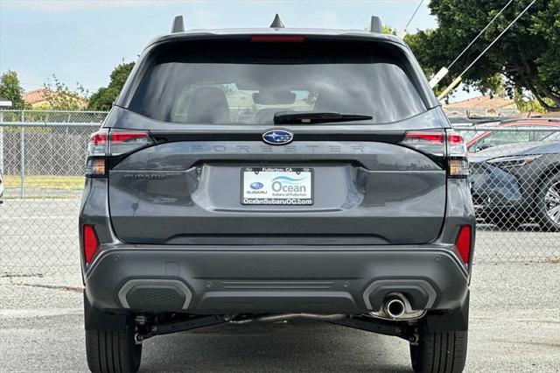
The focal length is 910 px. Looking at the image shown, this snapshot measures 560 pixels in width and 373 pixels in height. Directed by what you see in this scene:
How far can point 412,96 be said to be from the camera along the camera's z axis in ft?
13.9

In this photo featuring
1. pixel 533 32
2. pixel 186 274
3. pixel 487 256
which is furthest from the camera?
pixel 533 32

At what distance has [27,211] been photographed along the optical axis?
15719 mm

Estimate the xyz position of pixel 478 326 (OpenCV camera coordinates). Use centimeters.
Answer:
(141, 99, 650)

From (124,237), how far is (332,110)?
109 centimetres

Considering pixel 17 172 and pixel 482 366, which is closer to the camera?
pixel 482 366

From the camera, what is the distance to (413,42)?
140 feet

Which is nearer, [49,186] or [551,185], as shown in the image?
[551,185]

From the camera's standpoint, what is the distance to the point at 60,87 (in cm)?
3888

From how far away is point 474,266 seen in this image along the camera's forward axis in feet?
30.5

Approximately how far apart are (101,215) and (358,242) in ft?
3.77

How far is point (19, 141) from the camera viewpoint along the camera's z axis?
20.4 m

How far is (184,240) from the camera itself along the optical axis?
4.03 m

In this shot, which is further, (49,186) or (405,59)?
(49,186)

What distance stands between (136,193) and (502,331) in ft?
10.7

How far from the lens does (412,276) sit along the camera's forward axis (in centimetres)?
402

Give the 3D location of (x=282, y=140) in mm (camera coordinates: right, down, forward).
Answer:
(10, -205, 4066)

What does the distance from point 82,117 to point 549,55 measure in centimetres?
2006

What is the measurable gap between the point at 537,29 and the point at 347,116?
3235cm

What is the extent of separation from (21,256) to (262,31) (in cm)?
663

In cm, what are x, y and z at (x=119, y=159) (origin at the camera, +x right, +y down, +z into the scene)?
(-72, -12, 411)

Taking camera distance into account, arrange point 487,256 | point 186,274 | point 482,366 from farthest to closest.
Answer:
point 487,256, point 482,366, point 186,274

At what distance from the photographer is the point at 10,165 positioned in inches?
749
